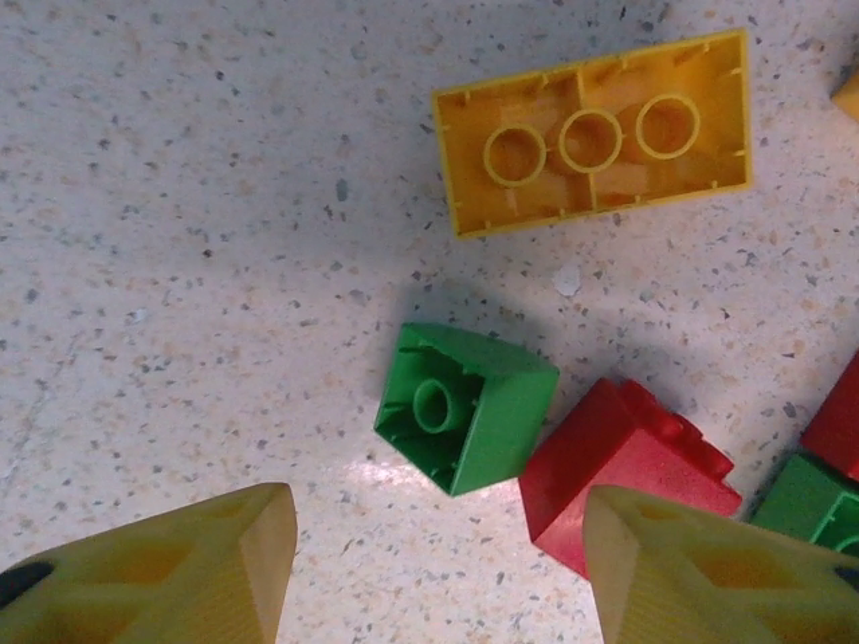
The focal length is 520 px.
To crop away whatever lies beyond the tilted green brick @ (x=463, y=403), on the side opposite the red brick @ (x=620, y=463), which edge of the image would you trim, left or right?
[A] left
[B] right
[A] left
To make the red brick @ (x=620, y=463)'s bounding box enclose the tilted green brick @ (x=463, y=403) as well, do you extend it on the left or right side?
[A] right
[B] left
[B] left
